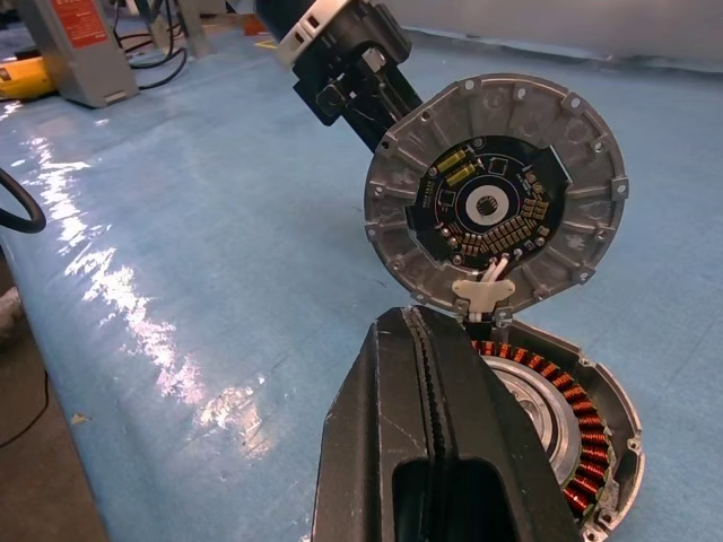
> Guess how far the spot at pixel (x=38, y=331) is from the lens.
The camera sees the spot at pixel (x=38, y=331) at a depth of 276 mm.
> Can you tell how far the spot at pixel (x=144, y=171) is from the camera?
The spot at pixel (x=144, y=171) sits 438 mm from the camera.
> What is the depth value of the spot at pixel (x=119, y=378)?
Looking through the camera, the spot at pixel (x=119, y=378) is about 234 mm away.
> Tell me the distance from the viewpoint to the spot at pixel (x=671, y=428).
The z-distance from the camera to the spot at pixel (x=671, y=428) is 179 mm.
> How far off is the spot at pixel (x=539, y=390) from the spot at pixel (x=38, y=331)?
distance from the spot at pixel (x=38, y=331) to the spot at pixel (x=539, y=390) is roughly 288 mm
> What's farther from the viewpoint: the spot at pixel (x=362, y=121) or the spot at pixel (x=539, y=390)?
Between the spot at pixel (x=539, y=390) and the spot at pixel (x=362, y=121), the one that lies farther from the camera is the spot at pixel (x=362, y=121).
